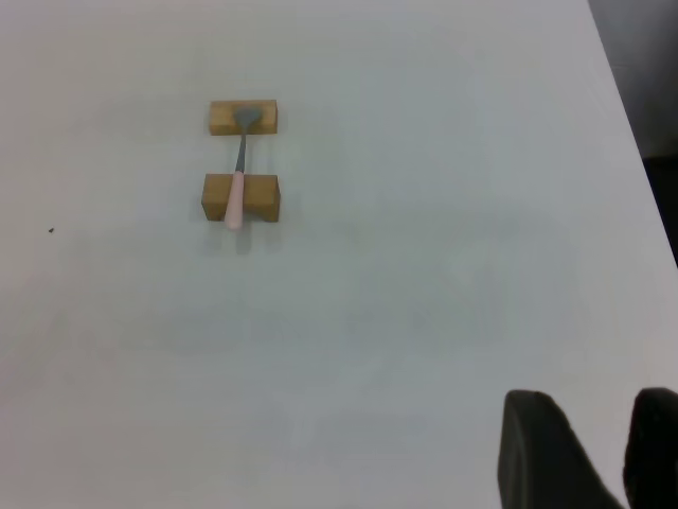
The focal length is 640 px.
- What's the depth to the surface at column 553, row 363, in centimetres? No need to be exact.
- 48 cm.
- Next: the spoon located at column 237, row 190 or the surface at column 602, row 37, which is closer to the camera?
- The spoon located at column 237, row 190.
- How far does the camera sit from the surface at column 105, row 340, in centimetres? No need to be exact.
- 49 cm.
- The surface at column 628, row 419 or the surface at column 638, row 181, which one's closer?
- The surface at column 628, row 419.
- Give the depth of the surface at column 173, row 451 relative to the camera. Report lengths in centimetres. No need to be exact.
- 45 cm.
